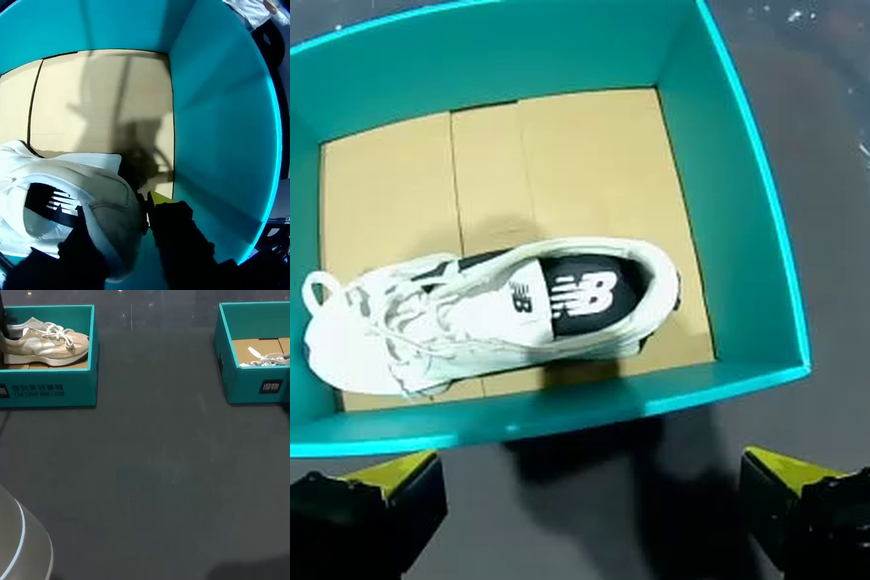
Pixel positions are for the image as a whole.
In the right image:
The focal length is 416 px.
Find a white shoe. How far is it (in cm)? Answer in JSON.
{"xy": [505, 307], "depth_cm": 25.9}
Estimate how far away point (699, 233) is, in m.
0.364
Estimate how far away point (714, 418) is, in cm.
36.9
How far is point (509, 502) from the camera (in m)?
0.338
